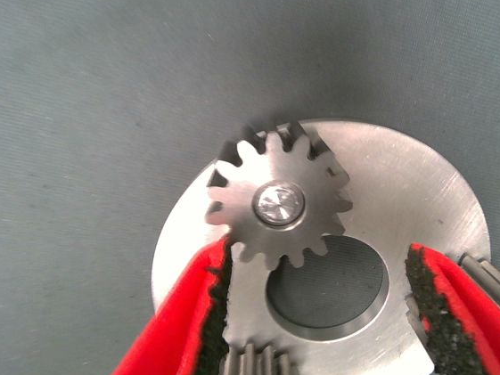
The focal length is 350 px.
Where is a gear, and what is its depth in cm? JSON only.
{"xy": [275, 183], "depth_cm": 9.7}
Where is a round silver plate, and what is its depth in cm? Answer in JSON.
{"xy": [408, 194], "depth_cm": 13.3}
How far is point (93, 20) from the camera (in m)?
0.114
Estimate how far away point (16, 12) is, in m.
0.111
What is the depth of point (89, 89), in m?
0.120
